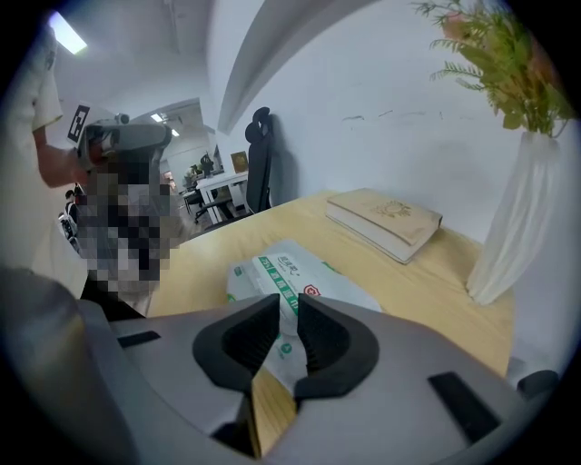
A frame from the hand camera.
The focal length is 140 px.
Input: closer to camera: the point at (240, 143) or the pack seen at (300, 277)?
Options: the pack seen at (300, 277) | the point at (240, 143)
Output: the pack seen at (300, 277)
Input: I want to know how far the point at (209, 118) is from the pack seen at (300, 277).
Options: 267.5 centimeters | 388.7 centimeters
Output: 267.5 centimeters
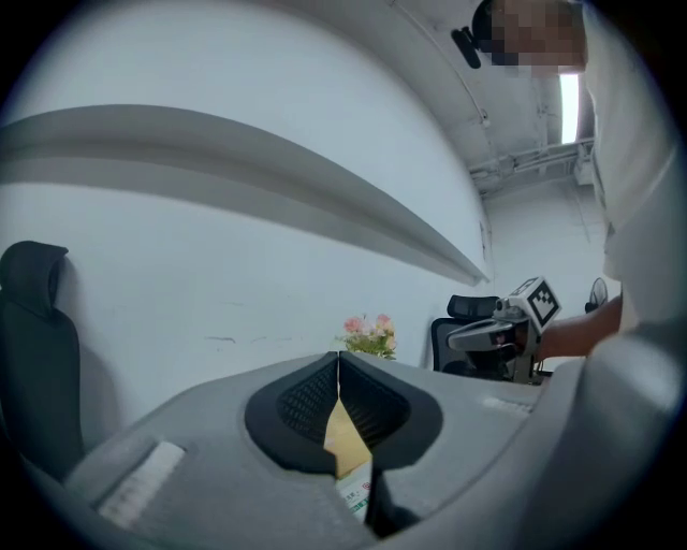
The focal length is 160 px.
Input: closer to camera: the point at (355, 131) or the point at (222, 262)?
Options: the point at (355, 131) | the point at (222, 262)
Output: the point at (222, 262)
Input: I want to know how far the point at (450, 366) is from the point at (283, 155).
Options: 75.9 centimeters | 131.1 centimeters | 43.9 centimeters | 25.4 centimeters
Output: 131.1 centimeters
